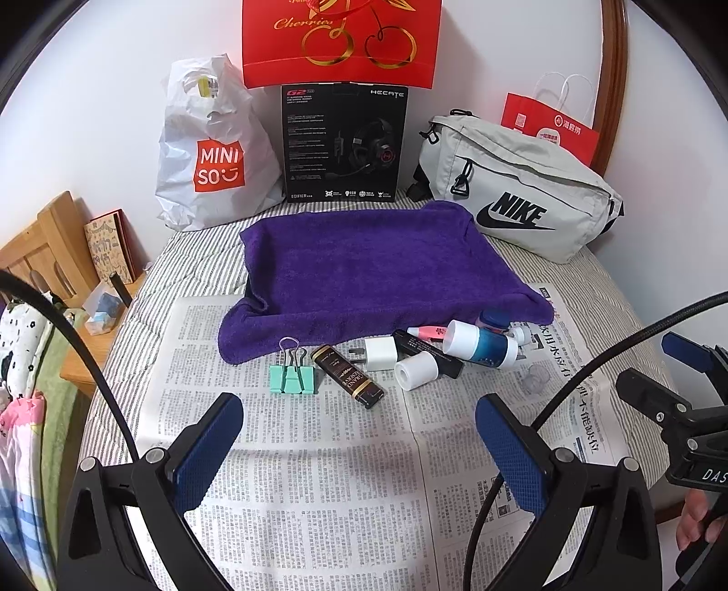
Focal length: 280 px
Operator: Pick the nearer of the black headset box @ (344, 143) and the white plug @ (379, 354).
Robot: the white plug
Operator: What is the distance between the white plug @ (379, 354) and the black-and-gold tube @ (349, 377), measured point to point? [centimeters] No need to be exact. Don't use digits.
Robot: four centimetres
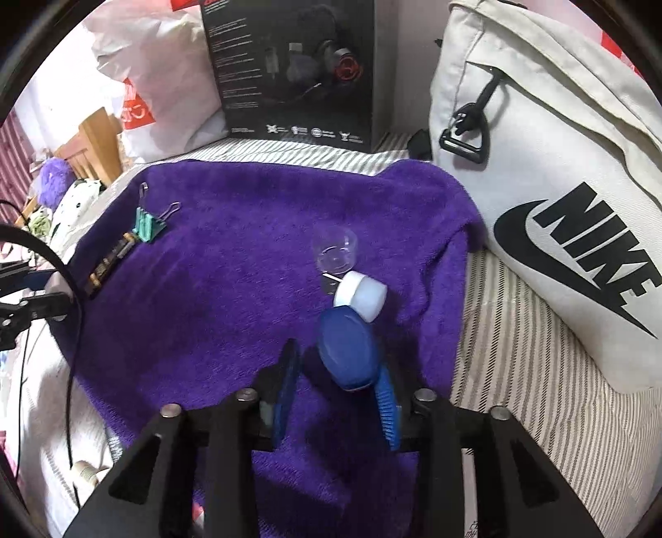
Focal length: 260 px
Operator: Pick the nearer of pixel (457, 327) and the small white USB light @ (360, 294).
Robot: pixel (457, 327)
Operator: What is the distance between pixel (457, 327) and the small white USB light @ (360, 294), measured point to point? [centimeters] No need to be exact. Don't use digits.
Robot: five centimetres
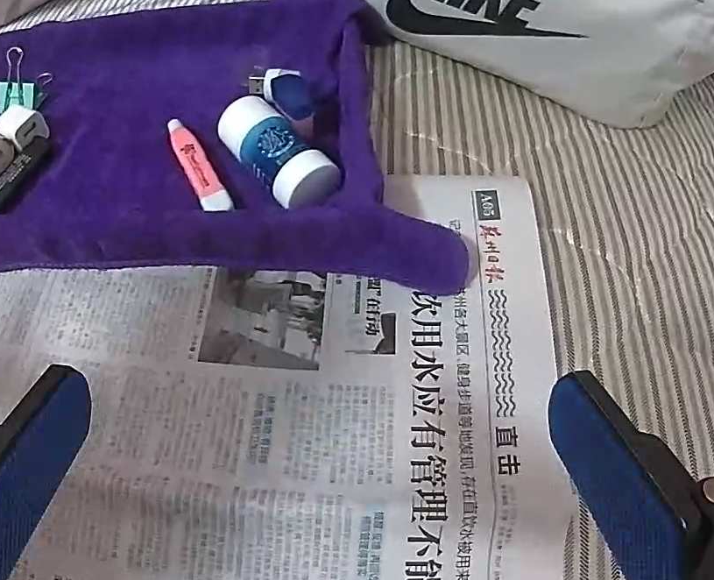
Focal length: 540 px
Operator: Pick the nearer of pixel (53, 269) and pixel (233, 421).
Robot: pixel (233, 421)
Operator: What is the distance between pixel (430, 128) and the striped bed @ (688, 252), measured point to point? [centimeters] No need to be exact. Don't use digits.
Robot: nineteen centimetres
